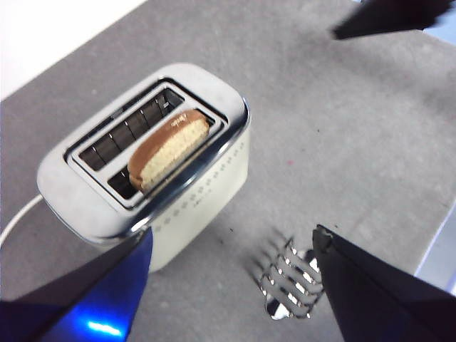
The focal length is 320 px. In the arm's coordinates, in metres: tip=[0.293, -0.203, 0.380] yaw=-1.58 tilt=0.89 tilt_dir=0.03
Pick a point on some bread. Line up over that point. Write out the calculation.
Bread: pixel (169, 138)
Where the gripper would land: (247, 327)
Gap right in the image ≈ -0.072 m
Gap up in the image ≈ 0.156 m
Image right, in the arm's axes = (cos(yaw), sin(yaw)) = (cos(-1.58), sin(-1.58)) = (-0.009, -1.000)
Image up, in the arm's axes = (-sin(yaw), cos(yaw)) = (1.000, -0.009)
Move = gap right × image right + gap up × image up = -0.072 × (-0.009, -1.000) + 0.156 × (1.000, -0.009) = (0.157, 0.071) m
Goal = tip + move = (0.293, -0.203) + (0.157, 0.071) = (0.450, -0.132) m
Length of the move = √(0.157² + 0.071²) = 0.172 m
Lined up before moving (within 0.02 m)? 0.172 ≥ 0.02, so no
